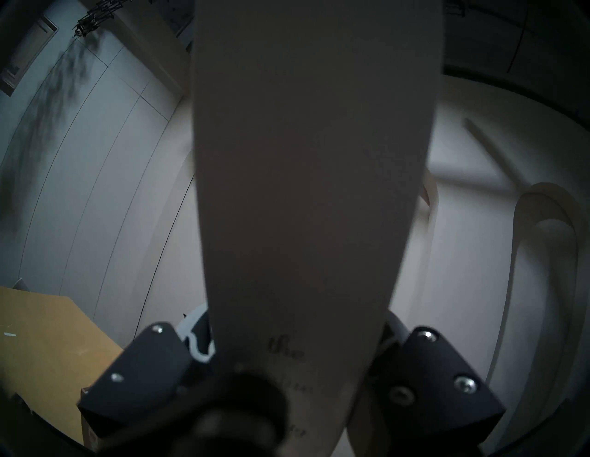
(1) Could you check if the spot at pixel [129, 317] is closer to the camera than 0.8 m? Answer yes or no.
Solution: no
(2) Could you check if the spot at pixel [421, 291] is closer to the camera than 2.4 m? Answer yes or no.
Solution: yes
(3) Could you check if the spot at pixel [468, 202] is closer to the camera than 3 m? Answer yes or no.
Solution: yes
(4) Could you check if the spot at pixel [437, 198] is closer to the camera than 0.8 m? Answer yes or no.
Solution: no
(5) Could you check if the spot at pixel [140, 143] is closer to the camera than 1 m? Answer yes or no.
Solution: no
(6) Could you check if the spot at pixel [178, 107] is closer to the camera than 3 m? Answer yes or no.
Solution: yes
